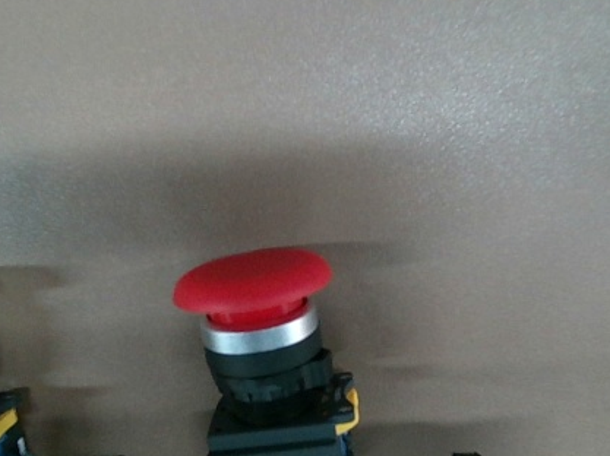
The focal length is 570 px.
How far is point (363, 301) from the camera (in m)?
0.165
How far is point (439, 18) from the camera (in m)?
0.149
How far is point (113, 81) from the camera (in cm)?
15.4
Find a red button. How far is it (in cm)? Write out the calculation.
Location: (253, 288)
Opposite edges: (176, 305), (331, 276)
Size in pixels = sqrt((331 - 176)**2 + (305 - 276)**2) = 158 px
True size ~ 4.0 cm
Depth = focal length * true size / size in pixels = 570 * 4.0 / 158 = 14.4 cm
